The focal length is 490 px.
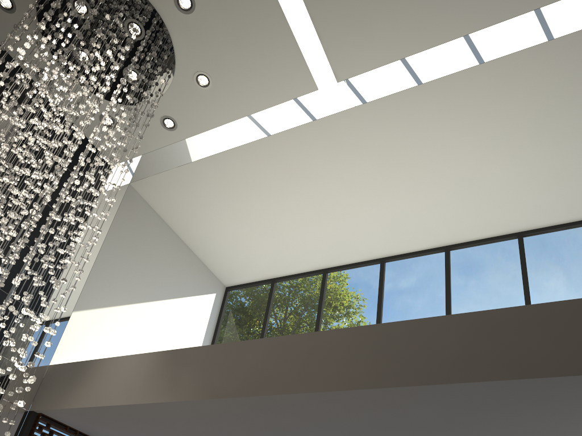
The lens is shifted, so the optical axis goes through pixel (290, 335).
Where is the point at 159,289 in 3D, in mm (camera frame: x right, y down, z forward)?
(-1763, -614, 6568)

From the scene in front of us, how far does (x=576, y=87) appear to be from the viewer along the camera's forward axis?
174 inches

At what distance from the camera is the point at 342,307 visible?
6.70m

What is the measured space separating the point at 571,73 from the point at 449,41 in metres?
1.13

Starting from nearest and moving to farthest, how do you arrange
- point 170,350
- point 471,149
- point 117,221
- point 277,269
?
point 170,350
point 471,149
point 117,221
point 277,269

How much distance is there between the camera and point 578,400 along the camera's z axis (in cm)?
290

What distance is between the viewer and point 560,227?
19.1 feet

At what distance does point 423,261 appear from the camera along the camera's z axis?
6.49 metres

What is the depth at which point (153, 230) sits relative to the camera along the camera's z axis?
6.58 meters

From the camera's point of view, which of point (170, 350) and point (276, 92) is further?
point (276, 92)

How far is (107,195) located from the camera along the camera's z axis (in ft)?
19.5

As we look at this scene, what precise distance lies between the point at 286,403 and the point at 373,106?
3.18m

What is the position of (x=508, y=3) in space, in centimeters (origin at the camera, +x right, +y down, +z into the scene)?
(175, -267, 394)

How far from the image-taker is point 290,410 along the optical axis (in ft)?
12.2

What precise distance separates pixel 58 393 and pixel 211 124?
3226 mm

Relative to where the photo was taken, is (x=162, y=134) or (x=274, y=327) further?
(x=274, y=327)

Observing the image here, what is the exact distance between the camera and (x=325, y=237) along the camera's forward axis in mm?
6626

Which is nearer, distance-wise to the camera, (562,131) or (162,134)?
(562,131)

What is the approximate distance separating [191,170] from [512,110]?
3.56 meters

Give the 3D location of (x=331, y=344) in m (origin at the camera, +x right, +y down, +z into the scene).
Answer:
(0.29, 0.07, 3.51)

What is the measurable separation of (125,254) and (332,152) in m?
2.79

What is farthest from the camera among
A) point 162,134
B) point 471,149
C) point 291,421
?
point 162,134

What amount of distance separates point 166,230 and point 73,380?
290cm
